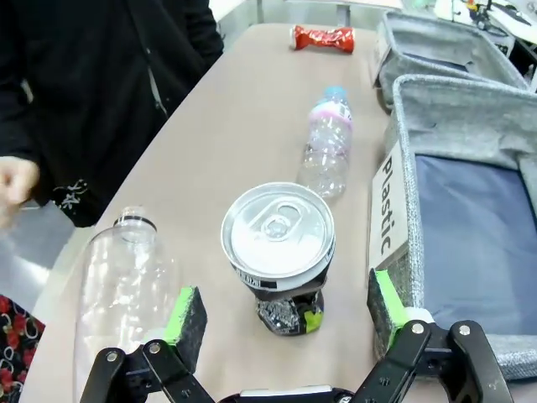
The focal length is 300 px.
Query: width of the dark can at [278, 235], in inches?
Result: 1.8 inches.
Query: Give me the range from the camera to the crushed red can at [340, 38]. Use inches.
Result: 20.1 inches.
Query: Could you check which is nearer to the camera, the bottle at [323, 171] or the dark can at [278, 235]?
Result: The dark can.
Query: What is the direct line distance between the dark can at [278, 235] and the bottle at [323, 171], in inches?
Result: 6.8 inches.
